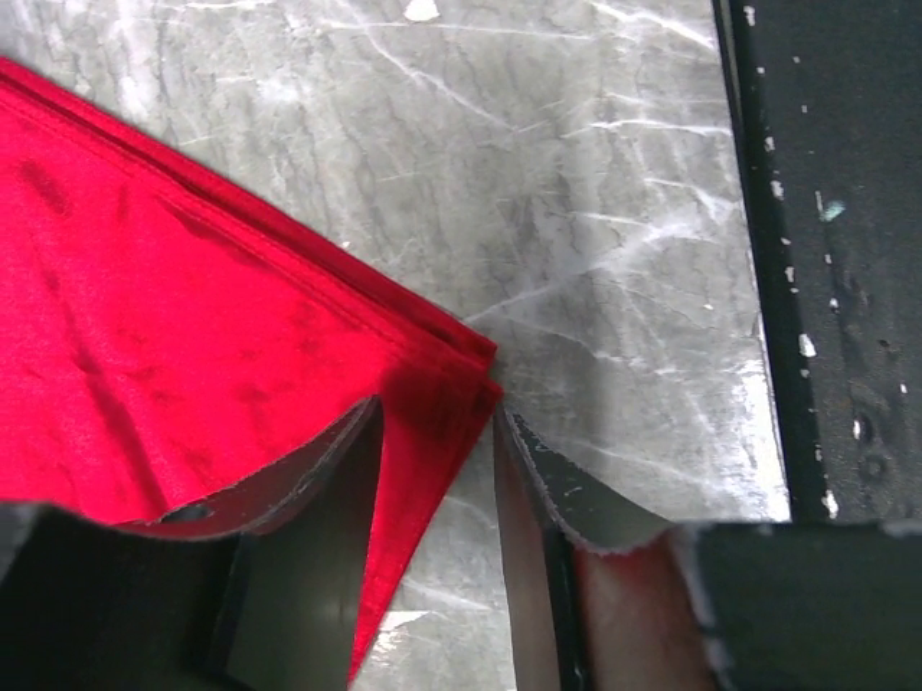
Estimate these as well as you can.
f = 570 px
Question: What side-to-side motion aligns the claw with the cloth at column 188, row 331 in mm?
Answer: 82 mm to the left

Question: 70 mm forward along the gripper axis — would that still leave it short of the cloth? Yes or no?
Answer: no

